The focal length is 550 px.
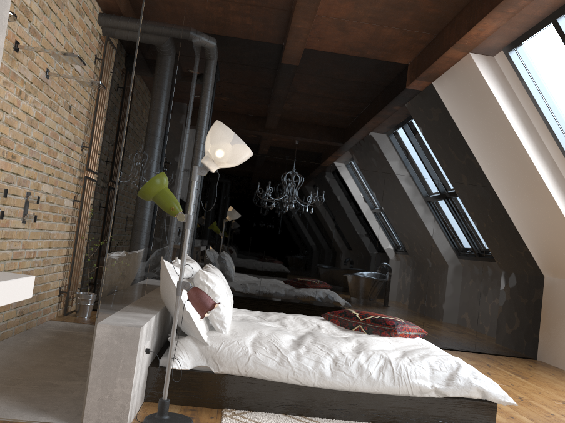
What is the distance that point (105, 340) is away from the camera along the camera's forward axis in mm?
2682

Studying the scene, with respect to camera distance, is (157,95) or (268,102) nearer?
(157,95)

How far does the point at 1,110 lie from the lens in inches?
147

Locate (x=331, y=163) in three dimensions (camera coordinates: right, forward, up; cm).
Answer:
(58, 659, 57)

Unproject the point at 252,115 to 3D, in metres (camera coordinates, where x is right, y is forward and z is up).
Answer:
(-0.35, 6.55, 1.13)

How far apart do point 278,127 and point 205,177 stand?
104cm

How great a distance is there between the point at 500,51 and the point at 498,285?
2.78 metres

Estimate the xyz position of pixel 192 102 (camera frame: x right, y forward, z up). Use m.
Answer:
(-0.89, 5.51, 1.09)

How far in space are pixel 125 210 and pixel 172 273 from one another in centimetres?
51

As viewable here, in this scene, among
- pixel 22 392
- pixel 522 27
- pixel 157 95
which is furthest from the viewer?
pixel 522 27

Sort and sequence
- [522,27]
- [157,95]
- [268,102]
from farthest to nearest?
[268,102] > [522,27] > [157,95]

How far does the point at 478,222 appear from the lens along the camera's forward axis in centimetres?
671

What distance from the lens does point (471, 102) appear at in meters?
6.15

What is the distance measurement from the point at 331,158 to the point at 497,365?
2.92 metres

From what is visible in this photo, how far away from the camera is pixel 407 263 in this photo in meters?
6.61

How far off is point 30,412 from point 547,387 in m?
4.35

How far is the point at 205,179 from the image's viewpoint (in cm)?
646

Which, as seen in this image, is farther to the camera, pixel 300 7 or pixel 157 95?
pixel 300 7

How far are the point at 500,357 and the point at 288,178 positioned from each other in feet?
10.7

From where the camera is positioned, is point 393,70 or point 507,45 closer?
point 507,45

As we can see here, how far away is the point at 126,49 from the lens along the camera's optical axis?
6.47 meters

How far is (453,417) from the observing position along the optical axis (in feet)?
10.8

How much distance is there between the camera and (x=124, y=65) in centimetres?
645
